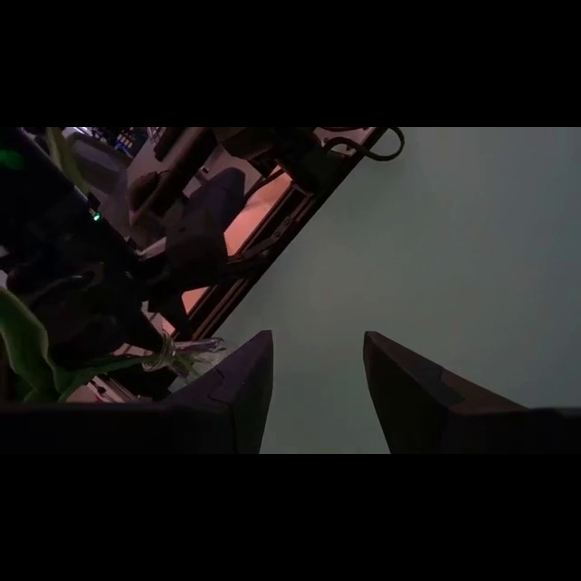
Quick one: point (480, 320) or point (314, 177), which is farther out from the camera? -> Point (314, 177).
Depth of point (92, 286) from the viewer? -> 18.0 centimetres.
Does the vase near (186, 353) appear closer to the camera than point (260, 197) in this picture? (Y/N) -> Y.
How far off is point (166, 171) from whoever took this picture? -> 75.8 centimetres.
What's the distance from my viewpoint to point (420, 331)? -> 23.2 centimetres.
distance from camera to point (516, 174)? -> 23.4 centimetres.
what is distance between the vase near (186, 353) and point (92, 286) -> 15.3 centimetres.
